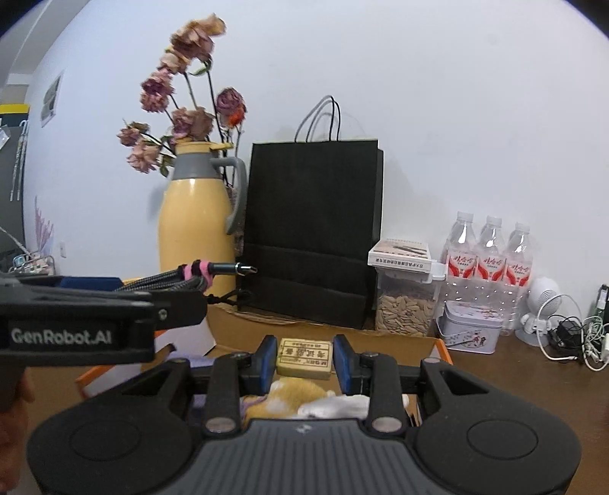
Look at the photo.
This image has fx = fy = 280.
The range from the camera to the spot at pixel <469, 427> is 0.050 m.
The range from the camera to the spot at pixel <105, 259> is 0.960 m.
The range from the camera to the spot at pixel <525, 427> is 0.044 m.
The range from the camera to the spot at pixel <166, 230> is 0.422 m.
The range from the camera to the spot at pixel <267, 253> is 0.538 m.
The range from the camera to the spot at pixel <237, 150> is 0.626 m.
